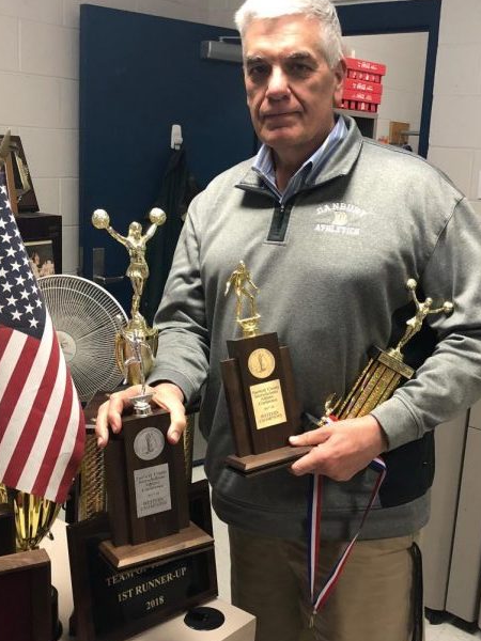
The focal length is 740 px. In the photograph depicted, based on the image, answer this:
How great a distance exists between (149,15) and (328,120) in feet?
6.72

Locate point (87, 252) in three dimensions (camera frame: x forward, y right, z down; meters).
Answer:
(3.17, -0.65, -0.29)

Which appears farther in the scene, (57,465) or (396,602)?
(396,602)

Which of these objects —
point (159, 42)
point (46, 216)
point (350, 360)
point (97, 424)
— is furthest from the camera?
point (159, 42)

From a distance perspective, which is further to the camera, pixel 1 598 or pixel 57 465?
pixel 57 465

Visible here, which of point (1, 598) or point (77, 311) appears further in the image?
point (77, 311)

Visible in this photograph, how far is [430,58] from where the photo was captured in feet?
9.48

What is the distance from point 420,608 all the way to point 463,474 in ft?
3.40

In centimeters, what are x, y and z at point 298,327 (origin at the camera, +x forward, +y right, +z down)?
(132, 10, 1)

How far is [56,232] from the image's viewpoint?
2663 mm

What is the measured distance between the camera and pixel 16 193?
8.97ft

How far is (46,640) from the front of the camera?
0.95 meters

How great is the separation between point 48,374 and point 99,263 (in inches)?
83.3

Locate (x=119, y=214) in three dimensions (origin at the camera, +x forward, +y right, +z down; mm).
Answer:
(3195, -522, -457)

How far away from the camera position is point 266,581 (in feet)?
5.01

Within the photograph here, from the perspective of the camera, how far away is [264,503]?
1389 mm

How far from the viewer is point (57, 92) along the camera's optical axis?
303 centimetres

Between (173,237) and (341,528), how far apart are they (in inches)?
86.7

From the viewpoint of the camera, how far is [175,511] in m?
1.10

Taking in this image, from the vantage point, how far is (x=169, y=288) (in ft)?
5.13

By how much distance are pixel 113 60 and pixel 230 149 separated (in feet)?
2.52

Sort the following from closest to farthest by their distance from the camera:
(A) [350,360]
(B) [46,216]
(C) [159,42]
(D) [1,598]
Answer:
(D) [1,598] < (A) [350,360] < (B) [46,216] < (C) [159,42]

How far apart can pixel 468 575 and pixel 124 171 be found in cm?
206
